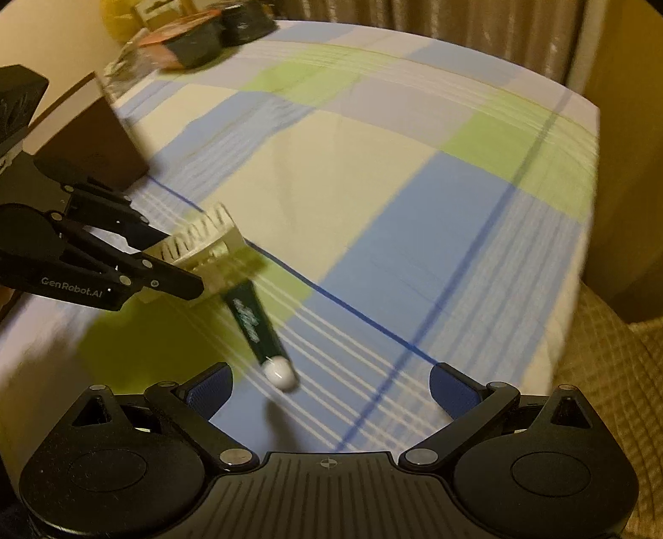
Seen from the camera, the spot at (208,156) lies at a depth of 311 millimetres.
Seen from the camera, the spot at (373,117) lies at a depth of 302 millimetres.
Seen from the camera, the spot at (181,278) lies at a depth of 182 millimetres.
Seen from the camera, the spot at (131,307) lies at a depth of 230 millimetres.
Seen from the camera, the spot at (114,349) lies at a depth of 213 millimetres.
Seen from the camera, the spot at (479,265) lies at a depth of 208 millimetres.
